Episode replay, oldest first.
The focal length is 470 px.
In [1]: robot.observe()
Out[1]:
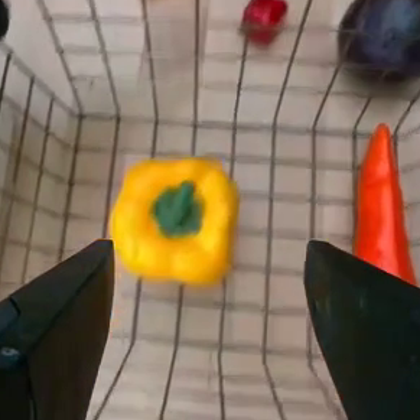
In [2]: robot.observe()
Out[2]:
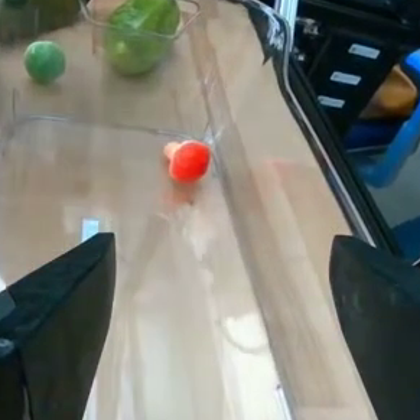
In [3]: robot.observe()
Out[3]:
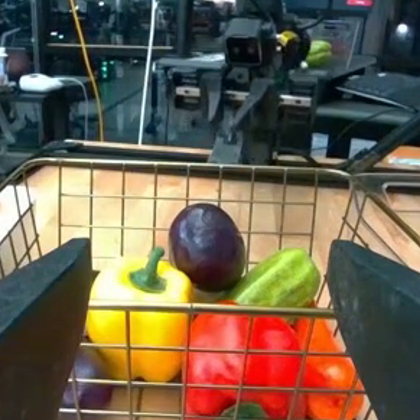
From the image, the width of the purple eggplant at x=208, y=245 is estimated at 0.067 m.
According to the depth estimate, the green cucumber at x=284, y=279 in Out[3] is 0.360 m from the camera.
